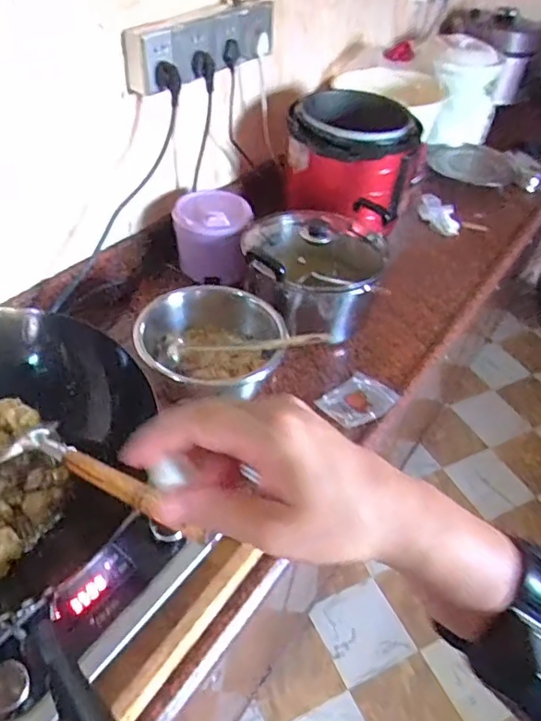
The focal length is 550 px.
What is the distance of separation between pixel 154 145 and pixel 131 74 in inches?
4.40

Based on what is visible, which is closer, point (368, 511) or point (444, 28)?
point (368, 511)

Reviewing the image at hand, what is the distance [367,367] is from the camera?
3.223ft

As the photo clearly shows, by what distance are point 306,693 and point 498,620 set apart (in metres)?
1.245

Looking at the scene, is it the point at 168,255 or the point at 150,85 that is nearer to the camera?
the point at 150,85

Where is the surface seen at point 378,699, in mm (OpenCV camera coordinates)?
(267, 841, 1335)

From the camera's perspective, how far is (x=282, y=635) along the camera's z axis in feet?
4.473

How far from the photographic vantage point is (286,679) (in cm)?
130.4

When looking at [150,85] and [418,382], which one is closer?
[150,85]

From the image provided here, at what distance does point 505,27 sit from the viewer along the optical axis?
1.799 metres

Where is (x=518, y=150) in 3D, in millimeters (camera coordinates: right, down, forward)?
(830, -701, 1855)

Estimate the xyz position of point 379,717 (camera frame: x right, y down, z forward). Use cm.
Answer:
(26.9, 87.8, 132.1)

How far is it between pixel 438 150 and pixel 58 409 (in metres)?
1.467

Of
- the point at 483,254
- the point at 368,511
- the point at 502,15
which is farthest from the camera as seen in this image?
the point at 502,15

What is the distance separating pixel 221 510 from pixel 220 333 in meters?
0.714

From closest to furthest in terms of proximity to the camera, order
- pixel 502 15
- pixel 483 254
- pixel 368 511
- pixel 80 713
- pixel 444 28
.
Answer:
pixel 368 511 → pixel 80 713 → pixel 483 254 → pixel 502 15 → pixel 444 28

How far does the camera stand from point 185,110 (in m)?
1.013

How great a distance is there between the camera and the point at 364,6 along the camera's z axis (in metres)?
1.482

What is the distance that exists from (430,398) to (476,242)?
844 millimetres

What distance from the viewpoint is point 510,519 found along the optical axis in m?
1.829

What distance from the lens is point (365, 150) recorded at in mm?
1140

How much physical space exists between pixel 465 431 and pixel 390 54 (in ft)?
4.257

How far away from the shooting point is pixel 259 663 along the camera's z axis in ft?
4.244
